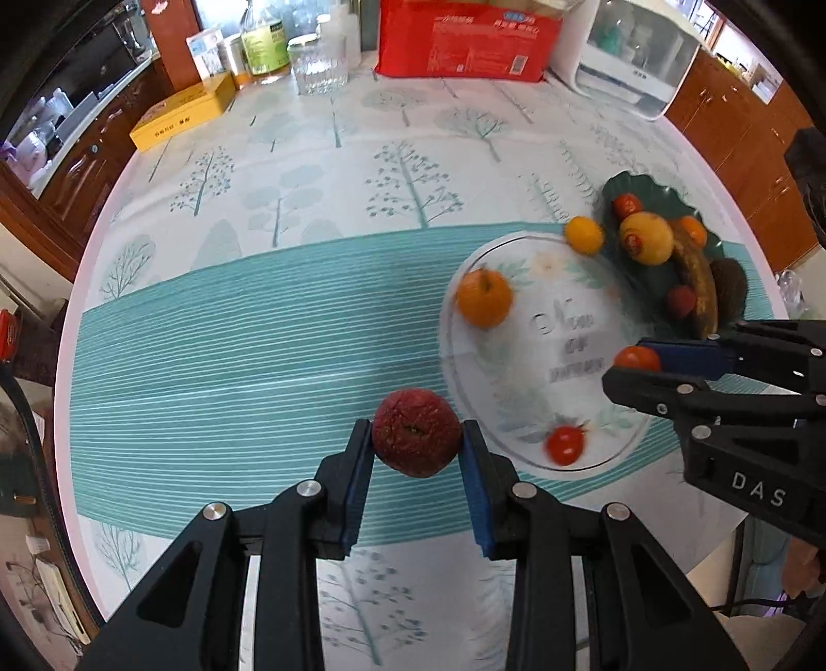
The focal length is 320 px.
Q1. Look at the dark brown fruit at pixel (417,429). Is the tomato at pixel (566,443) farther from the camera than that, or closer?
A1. farther

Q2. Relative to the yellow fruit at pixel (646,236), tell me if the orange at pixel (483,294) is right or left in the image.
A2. left

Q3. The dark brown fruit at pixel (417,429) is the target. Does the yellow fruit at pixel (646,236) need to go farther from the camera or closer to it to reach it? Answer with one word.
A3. closer

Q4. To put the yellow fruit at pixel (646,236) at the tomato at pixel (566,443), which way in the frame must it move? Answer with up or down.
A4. down

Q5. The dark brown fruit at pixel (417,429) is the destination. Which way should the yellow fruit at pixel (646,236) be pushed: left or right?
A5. left

